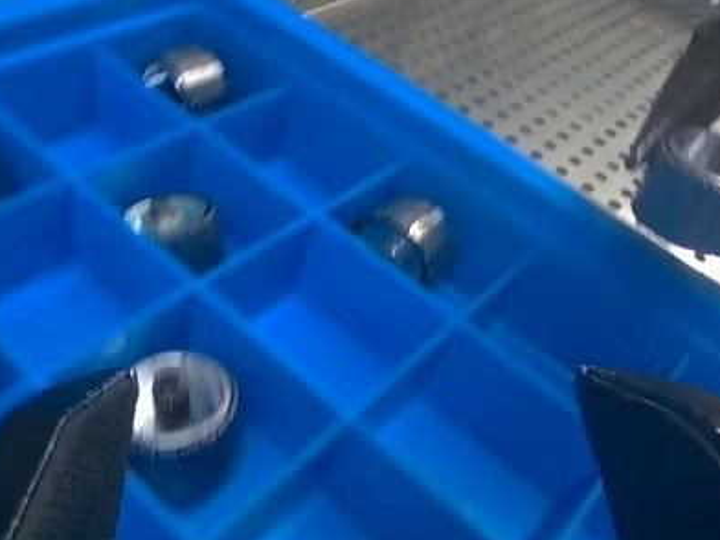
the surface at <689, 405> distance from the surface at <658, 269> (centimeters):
16.3
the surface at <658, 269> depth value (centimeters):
23.4
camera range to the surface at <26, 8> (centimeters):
23.5
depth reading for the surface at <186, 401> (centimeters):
18.4
